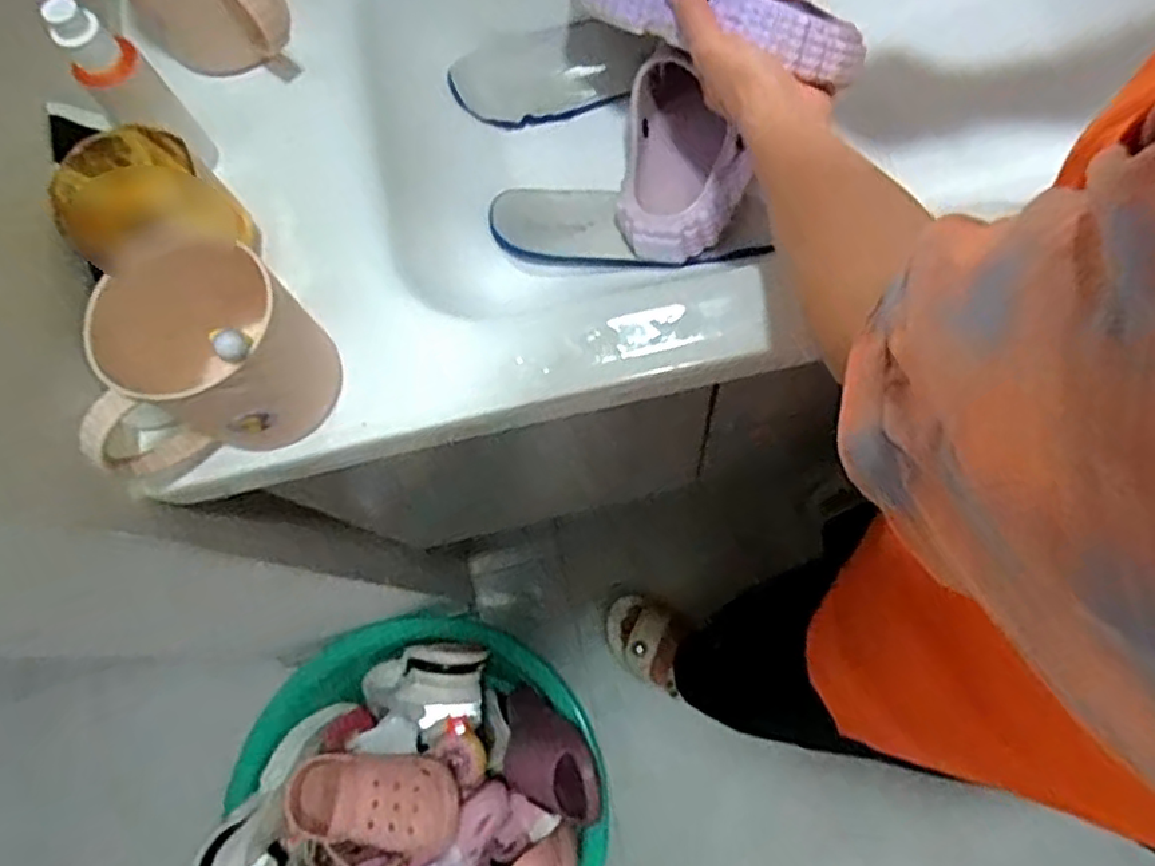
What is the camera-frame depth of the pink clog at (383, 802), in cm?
96.2
